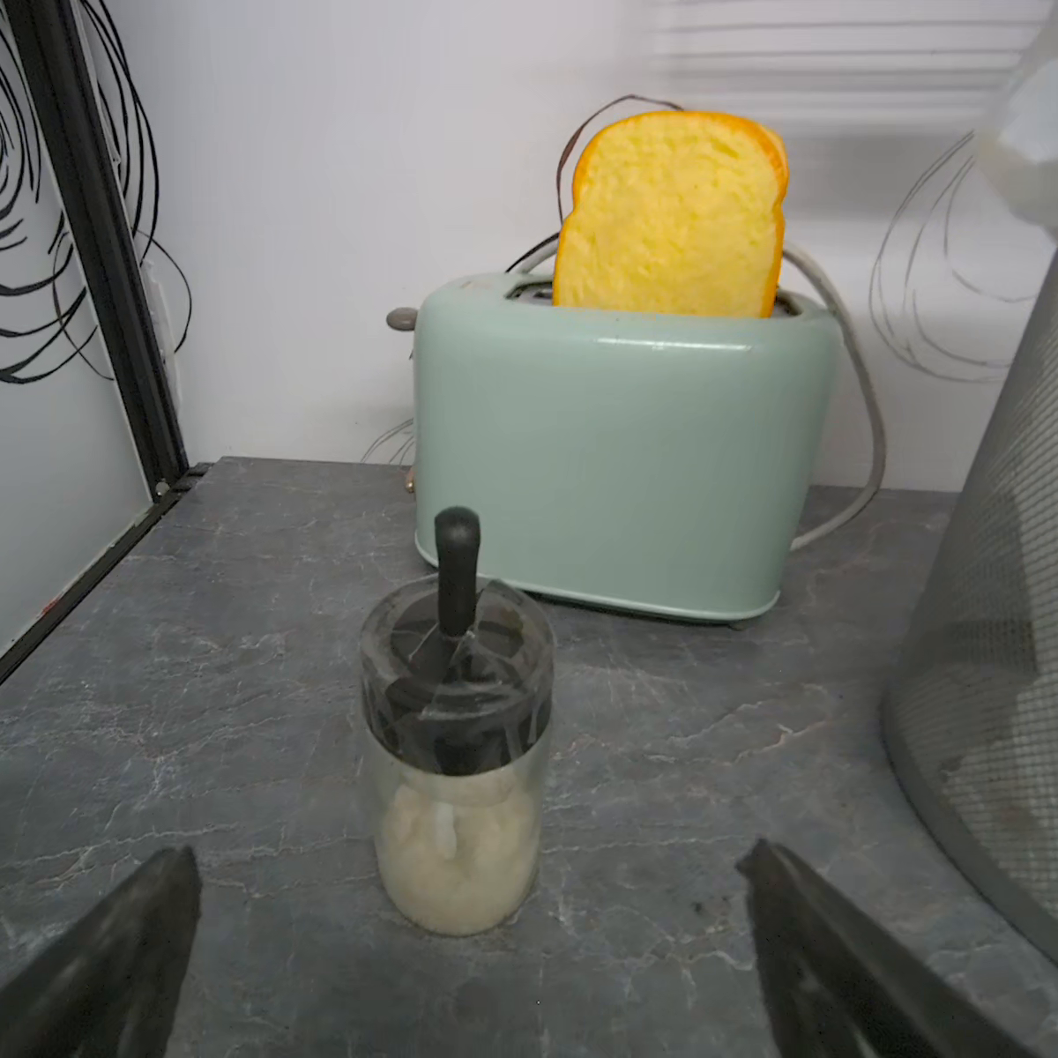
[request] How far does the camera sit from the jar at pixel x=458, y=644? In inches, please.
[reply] 6.9 inches
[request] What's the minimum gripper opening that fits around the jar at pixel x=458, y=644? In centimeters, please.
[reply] 5.7 centimeters
